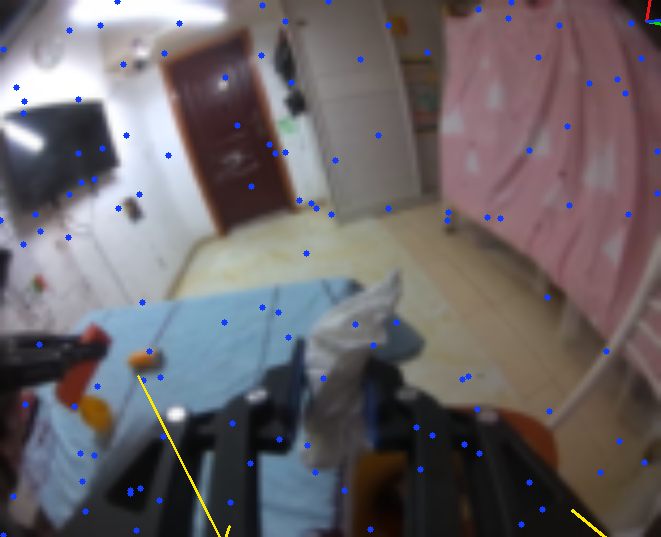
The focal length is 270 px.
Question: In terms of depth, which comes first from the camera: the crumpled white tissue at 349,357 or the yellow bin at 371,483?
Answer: the crumpled white tissue

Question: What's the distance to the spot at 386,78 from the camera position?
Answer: 162 cm

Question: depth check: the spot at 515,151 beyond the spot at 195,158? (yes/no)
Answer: no

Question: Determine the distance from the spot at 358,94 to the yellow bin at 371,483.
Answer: 212 cm

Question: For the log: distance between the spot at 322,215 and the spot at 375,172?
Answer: 70 cm

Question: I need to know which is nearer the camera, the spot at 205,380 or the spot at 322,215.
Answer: the spot at 205,380

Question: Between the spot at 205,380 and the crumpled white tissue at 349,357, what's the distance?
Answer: 19 cm

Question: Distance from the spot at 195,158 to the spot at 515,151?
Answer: 257 cm

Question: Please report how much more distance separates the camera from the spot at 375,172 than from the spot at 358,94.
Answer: 35 cm

